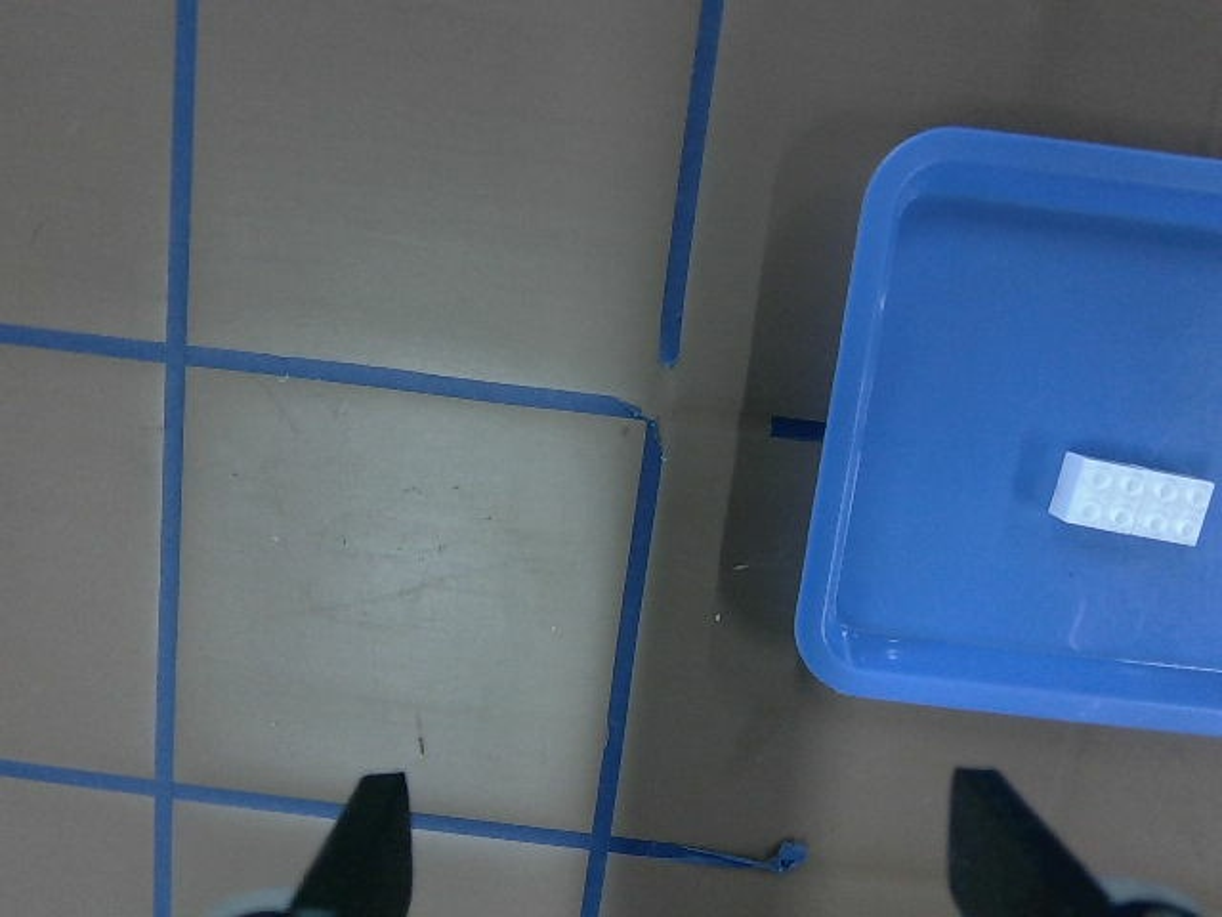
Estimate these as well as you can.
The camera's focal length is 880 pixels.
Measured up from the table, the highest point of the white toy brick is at 2.5 cm.
